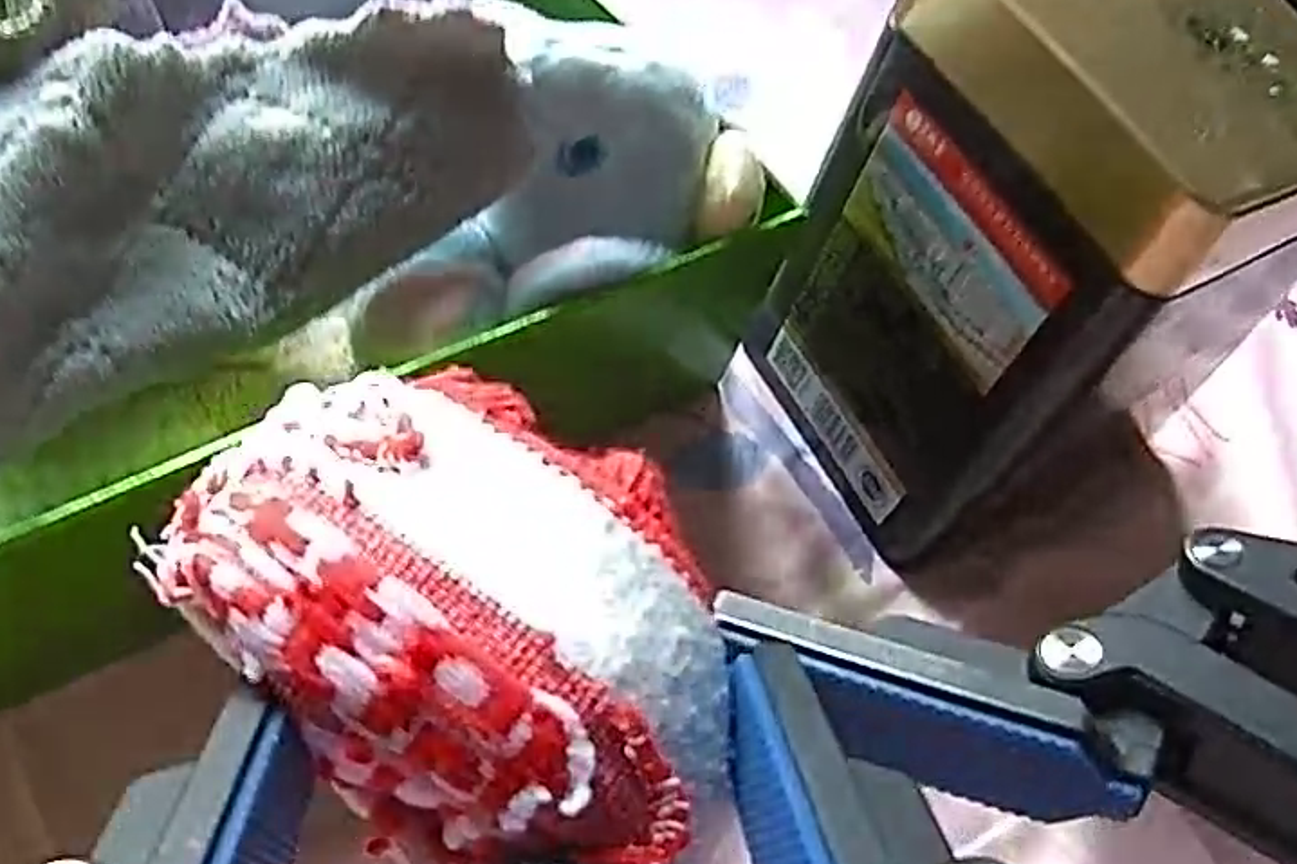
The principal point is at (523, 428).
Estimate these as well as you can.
(1) Find the red-white knit in the camera frame (x forward, y left, z up) and report its coordinates in centimetres.
Solution: (10.3, 0.6, -2.0)
